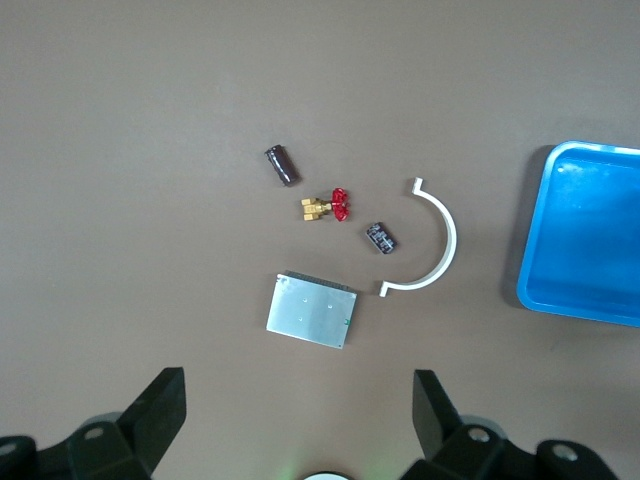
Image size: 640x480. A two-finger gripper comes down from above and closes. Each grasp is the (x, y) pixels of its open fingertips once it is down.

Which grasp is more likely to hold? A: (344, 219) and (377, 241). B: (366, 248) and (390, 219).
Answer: B

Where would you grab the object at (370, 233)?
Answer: [[368, 246], [391, 228]]

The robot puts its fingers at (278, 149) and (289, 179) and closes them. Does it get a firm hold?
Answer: No

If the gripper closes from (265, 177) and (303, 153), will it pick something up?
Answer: Yes

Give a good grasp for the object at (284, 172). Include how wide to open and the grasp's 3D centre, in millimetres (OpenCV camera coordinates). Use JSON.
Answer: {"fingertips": [[271, 173], [296, 157]], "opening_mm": 48, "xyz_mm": [-63, -126, 623]}

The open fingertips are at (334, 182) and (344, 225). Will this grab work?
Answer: Yes

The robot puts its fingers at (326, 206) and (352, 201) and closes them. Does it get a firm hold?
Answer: Yes

